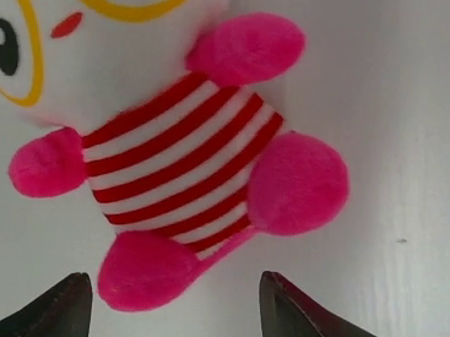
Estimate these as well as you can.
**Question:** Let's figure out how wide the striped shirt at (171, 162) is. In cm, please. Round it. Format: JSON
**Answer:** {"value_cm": 6}

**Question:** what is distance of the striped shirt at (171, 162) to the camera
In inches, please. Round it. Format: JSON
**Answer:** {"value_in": 7}

